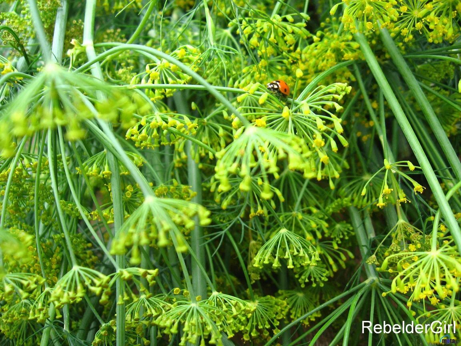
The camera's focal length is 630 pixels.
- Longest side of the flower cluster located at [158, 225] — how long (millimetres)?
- About 26 millimetres.
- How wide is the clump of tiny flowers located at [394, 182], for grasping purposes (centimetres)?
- About 2 centimetres.
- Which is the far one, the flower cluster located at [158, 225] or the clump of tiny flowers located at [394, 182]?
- The clump of tiny flowers.
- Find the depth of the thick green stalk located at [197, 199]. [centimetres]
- About 25 centimetres.
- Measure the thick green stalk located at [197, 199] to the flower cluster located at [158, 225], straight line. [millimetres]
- About 84 millimetres.
